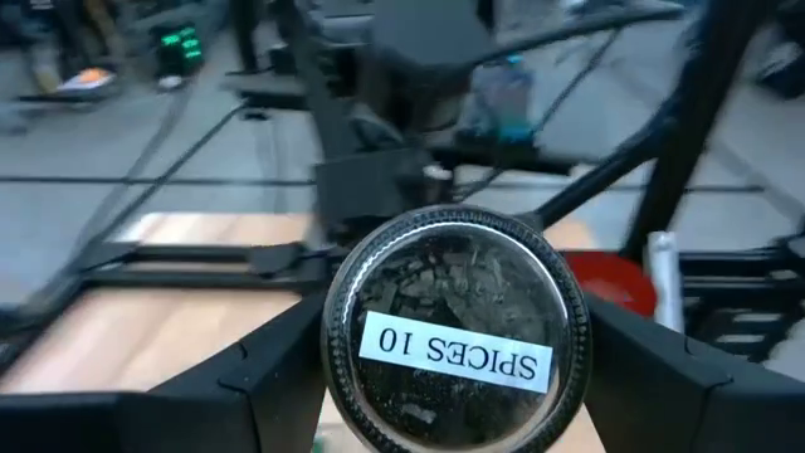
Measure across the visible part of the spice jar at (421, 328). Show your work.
Physical size ≈ 5.4 cm
Edge pixels: (322, 328), (588, 328)
Size in pixels = 588 − 322 = 266 px
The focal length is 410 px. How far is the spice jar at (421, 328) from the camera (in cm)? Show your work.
Distance = focal length × physical size / size in pixels = 410 × 5.4 / 266 = 8.3 cm
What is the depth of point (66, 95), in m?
3.370
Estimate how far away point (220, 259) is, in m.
0.570
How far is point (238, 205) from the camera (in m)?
2.255
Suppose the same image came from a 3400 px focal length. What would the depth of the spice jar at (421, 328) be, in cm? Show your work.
Distance = focal length × physical size / size in pixels = 3400 × 5.4 / 266 = 69.0 cm
